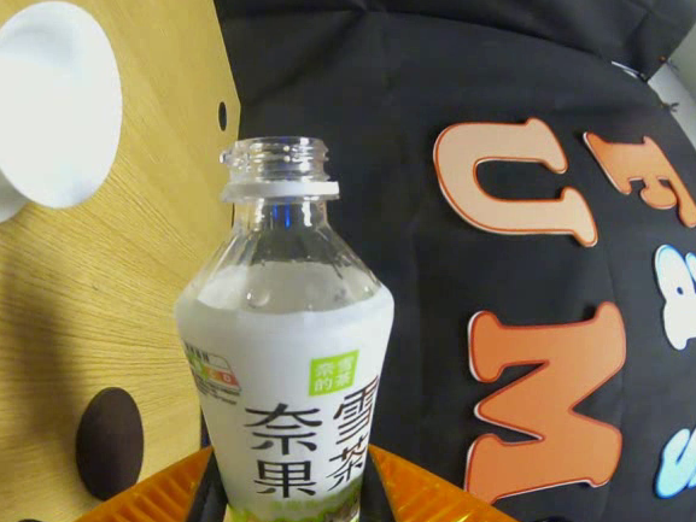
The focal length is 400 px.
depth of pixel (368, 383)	90 mm
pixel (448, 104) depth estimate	604 mm
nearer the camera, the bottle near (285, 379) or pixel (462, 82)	the bottle near (285, 379)
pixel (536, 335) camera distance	528 mm
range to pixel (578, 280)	540 mm
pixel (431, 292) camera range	552 mm
